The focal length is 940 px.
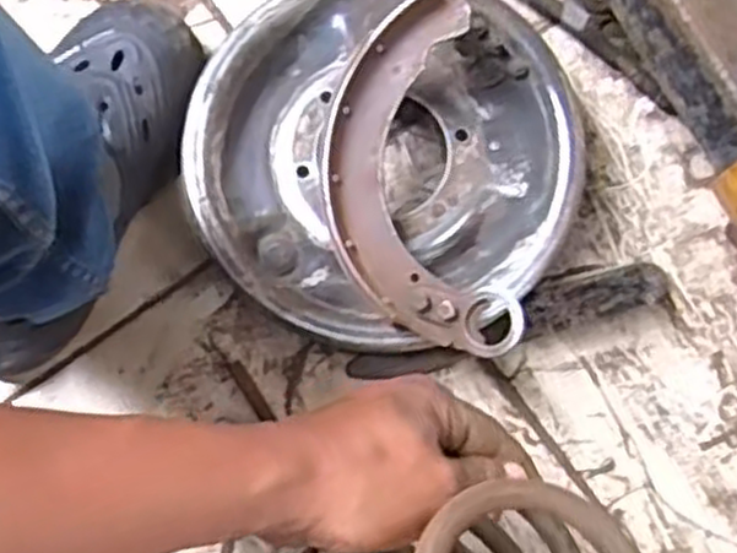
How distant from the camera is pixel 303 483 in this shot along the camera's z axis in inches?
13.74

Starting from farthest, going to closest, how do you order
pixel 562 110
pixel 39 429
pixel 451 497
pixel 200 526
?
pixel 562 110 > pixel 451 497 > pixel 200 526 > pixel 39 429

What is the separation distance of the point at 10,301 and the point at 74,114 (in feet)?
0.394

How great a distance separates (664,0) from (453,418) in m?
0.318

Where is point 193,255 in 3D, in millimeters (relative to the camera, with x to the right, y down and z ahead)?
(-126, -15, 677)

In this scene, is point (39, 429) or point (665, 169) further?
point (665, 169)

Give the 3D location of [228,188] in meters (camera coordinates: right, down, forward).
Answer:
(-0.099, -0.063, 0.672)

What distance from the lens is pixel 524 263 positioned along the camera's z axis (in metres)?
0.638

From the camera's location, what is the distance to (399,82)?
618 mm

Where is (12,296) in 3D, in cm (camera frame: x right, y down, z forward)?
(-20.9, 1.1, 54.9)

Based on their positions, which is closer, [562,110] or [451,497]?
[451,497]

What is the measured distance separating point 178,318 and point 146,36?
19.7cm

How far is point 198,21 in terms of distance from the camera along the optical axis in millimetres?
728

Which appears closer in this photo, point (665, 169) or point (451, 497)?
point (451, 497)

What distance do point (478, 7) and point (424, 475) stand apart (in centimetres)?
40.1

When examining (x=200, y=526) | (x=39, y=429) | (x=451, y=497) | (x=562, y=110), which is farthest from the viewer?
(x=562, y=110)

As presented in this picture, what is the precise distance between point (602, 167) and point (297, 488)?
1.461 feet

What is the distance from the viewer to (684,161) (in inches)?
28.16

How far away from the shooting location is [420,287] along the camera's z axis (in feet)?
1.989

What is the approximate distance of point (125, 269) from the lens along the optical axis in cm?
67.0

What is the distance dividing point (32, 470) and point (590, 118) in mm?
538

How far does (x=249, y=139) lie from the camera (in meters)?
0.675

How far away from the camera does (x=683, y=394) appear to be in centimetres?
67.5
